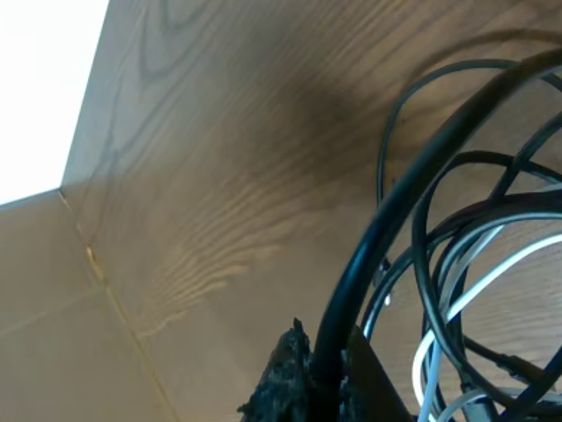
So how far away from us is the point at (182, 262) in this picture? -> 0.638 metres from the camera.
As seen in the photo, which lies farther from the camera: the point at (140, 291) or the point at (370, 103)? -> That would be the point at (140, 291).
If I drew a straight line from the point at (431, 19) to the point at (72, 416), how long would it be? -> Around 0.859 metres.
Could you estimate how far the point at (103, 349) is from the camera? -> Roughly 0.895 metres from the viewpoint.
